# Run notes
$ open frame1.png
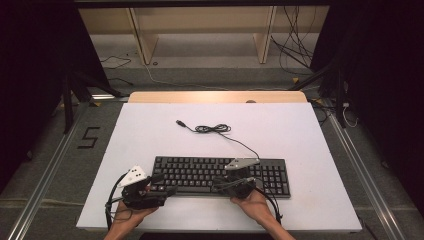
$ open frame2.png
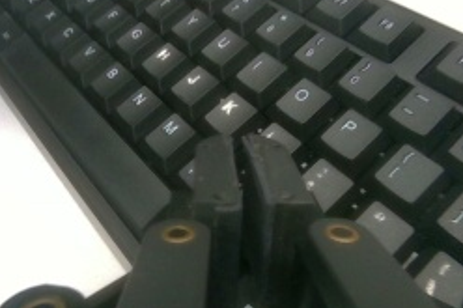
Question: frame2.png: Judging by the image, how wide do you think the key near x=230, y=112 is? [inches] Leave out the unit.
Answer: 0.5

